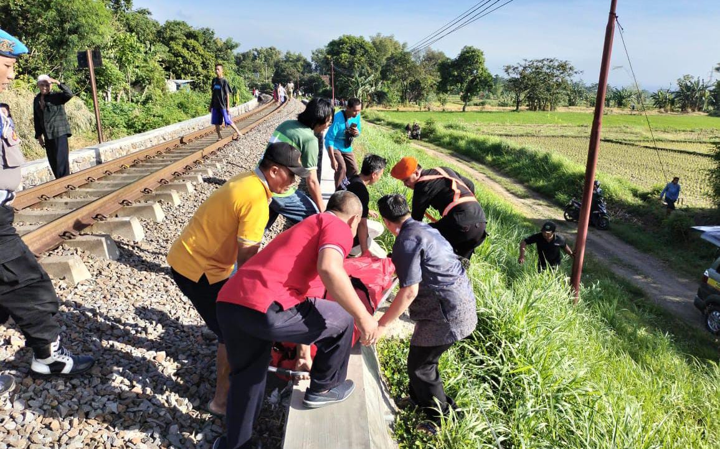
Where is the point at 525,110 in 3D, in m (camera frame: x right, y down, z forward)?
(23.94, -16.48, 62.91)

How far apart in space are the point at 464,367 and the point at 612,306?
4.53 meters

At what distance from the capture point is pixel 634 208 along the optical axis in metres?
14.2

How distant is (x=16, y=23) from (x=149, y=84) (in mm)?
6496

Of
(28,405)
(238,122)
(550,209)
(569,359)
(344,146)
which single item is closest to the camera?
(28,405)

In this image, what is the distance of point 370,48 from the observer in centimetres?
7188

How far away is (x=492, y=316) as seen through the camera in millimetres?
3842

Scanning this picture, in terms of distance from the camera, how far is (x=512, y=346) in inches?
141

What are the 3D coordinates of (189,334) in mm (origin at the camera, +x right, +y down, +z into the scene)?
(-1347, 874, 3449)

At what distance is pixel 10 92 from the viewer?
11.5 m

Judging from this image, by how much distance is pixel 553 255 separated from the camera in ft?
21.2

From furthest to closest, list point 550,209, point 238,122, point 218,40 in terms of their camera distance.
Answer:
1. point 218,40
2. point 238,122
3. point 550,209

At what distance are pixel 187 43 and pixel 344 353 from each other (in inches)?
1561

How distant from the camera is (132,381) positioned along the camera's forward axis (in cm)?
283

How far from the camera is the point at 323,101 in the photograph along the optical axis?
4332 millimetres

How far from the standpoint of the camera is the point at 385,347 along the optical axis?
3.75m

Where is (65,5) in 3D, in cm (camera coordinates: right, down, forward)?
(-1057, -787, 1563)

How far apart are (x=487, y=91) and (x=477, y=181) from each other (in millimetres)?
65421

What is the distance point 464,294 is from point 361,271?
108 cm

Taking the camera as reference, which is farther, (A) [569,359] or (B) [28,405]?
(A) [569,359]

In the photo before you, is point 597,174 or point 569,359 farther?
point 597,174

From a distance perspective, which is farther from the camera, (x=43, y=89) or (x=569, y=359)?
(x=43, y=89)

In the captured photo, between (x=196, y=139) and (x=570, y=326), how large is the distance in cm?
1100
